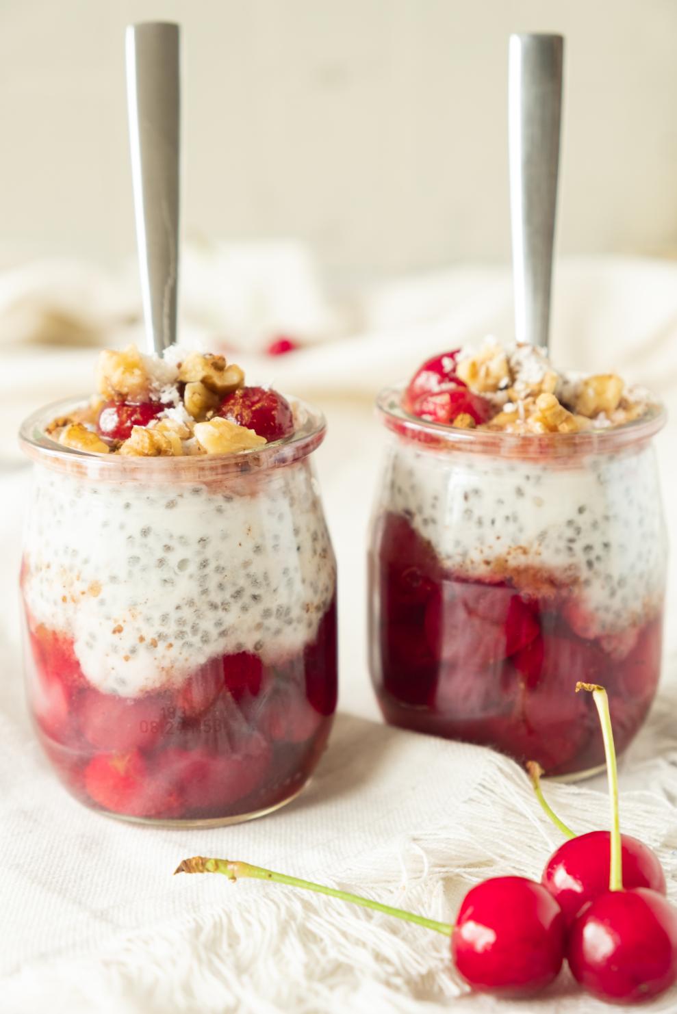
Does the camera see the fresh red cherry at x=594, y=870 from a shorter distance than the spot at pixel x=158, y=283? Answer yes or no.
Yes

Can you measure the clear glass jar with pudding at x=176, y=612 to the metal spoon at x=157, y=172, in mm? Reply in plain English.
Measured in 3D, the distance from the clear glass jar with pudding at x=176, y=612 to the metal spoon at x=157, y=172 is 113 millimetres.

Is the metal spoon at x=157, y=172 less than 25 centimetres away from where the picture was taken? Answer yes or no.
No

